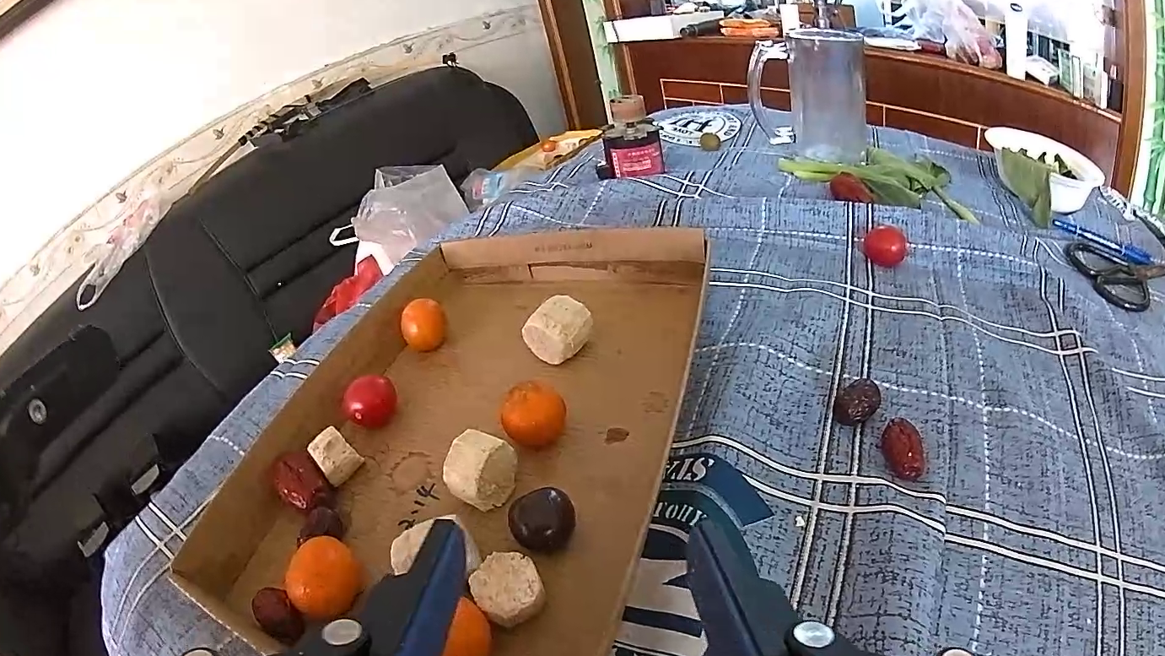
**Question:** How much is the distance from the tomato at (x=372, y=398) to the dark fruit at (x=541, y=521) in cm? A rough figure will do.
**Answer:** 13

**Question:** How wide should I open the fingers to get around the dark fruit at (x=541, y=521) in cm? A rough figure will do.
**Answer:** 3

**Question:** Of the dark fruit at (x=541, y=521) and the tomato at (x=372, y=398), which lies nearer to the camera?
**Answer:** dark fruit

